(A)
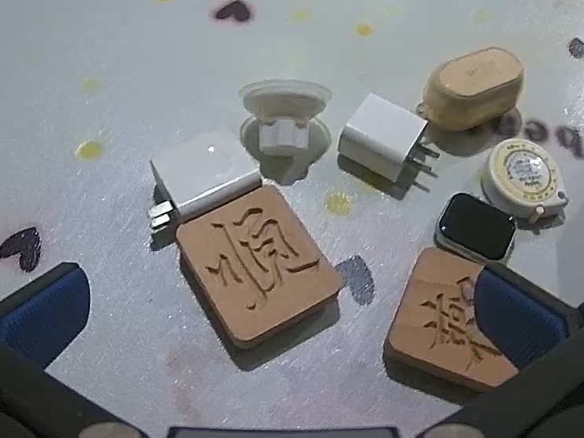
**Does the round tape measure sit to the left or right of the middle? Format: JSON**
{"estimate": "right"}

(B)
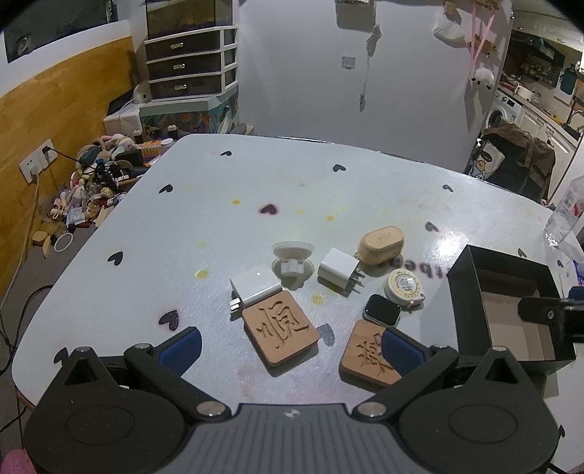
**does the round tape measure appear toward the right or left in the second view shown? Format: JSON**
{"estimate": "right"}

